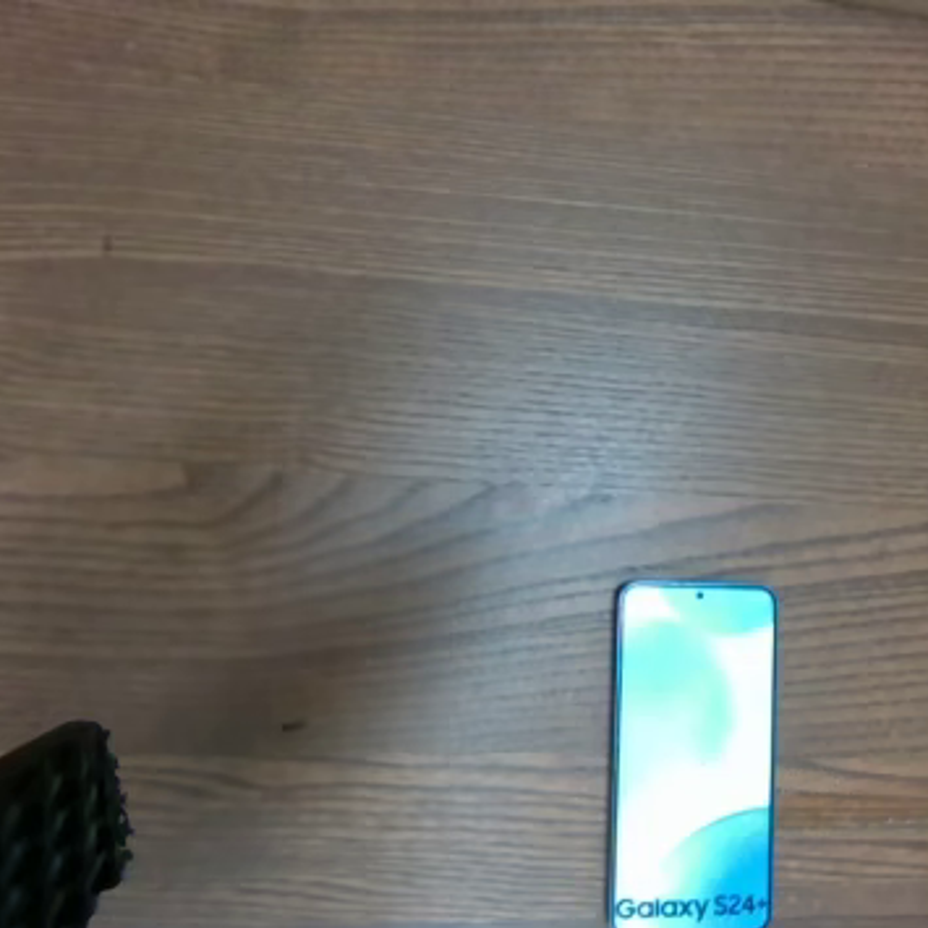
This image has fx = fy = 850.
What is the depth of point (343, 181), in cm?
37.9
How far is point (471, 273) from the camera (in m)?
0.386
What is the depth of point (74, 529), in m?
0.352
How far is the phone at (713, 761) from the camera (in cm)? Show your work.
Actual size ≈ 7.3 cm
Opposite edges: (616, 758), (772, 763)
Apparent size = sqrt((772 - 616)^2 + (763 - 758)^2) = 156 px
Distance from the camera = focal length * actual size / apparent size = 850 * 7.3 / 156 = 39.8 cm
